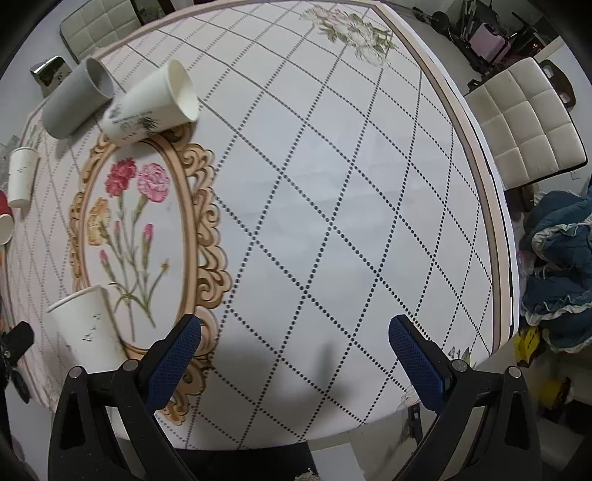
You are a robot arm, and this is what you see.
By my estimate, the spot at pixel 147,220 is 181 mm from the camera.
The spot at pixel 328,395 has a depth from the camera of 182 mm.
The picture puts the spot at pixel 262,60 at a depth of 197 mm.
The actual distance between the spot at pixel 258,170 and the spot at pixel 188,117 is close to 87 mm.
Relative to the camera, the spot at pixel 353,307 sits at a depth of 188 mm.
